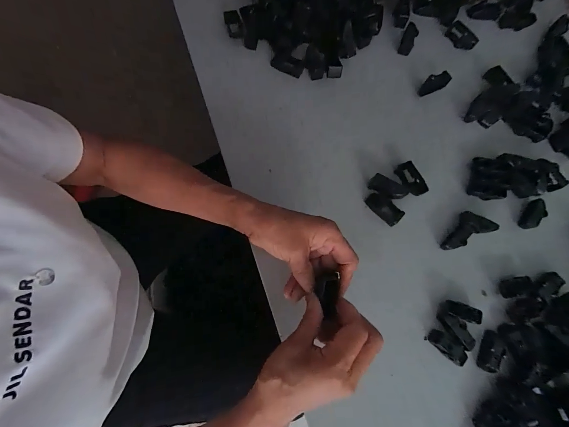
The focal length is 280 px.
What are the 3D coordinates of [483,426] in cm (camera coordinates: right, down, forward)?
(22.0, 23.6, 31.1)

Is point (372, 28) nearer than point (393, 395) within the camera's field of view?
No

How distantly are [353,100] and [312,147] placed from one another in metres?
0.10

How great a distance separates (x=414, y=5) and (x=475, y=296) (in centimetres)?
45.8

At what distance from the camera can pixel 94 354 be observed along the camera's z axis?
226 mm

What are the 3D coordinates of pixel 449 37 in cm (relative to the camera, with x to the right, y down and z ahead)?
(27.1, -28.9, 46.0)

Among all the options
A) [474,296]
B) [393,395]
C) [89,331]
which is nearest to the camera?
[89,331]

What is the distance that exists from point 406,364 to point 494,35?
0.54 m

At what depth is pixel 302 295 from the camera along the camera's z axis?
0.990ft

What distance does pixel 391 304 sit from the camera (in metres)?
0.34

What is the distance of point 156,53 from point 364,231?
1248mm

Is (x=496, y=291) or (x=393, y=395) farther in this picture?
(x=496, y=291)

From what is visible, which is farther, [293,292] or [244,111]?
[244,111]

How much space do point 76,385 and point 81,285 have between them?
7.2 centimetres

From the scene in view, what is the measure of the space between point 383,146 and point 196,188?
277mm

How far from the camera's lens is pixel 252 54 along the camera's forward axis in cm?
44.9

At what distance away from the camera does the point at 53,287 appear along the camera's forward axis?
0.21 metres

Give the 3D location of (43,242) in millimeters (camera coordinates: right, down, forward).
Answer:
(-179, 22, 209)

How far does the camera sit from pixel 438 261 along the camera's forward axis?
0.36 m

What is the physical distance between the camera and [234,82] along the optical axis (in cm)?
44.3

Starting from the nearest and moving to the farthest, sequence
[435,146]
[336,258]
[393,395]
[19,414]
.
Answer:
[19,414] → [336,258] → [393,395] → [435,146]

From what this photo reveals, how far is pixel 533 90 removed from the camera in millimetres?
424

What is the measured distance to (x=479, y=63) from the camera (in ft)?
1.48
